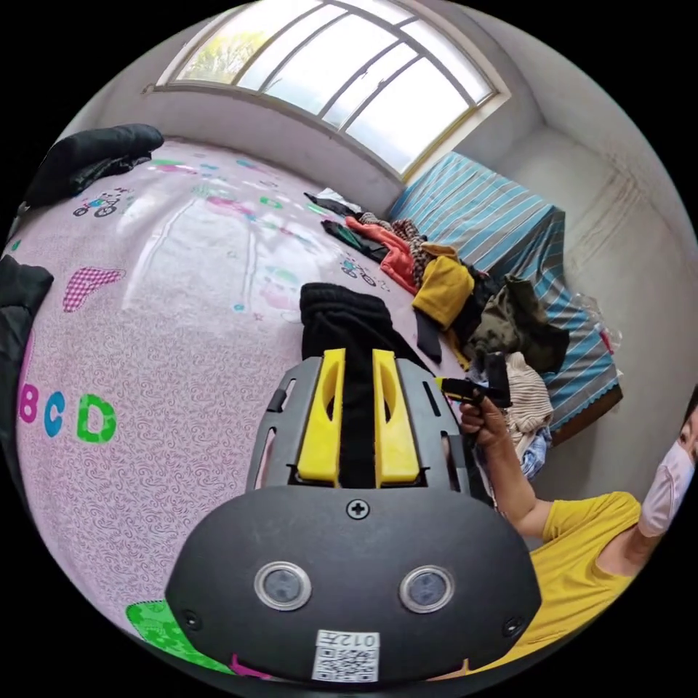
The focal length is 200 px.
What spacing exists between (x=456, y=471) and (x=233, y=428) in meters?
0.17

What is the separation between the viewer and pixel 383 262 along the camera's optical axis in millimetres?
674

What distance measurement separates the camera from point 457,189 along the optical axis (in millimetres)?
1004

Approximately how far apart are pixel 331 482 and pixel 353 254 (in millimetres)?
638

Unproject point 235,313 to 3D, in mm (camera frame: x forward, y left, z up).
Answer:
(216, 140, 50)

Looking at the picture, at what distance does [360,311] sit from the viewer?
0.28 metres

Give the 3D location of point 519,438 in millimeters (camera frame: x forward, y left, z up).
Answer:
(398, -428, -213)

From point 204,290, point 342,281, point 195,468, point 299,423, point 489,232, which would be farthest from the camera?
point 489,232

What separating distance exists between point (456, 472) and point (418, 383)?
46mm

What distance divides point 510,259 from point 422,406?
4.016ft

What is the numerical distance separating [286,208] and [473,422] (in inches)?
29.56

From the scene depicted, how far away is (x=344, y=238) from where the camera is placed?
0.60 metres

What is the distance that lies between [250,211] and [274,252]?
194 millimetres

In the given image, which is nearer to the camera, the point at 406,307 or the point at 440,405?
the point at 440,405

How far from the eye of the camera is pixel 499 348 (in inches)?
21.91

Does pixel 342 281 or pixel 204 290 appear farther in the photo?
pixel 342 281

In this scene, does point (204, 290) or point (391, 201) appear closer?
point (204, 290)

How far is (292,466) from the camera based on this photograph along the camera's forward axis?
0.208 feet

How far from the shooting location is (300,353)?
0.24 metres

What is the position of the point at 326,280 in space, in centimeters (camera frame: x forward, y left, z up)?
(39.1, 5.5, 15.1)

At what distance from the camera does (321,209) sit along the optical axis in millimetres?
733

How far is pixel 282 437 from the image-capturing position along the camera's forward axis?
7.1cm

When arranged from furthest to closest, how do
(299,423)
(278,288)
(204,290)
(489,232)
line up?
1. (489,232)
2. (278,288)
3. (204,290)
4. (299,423)
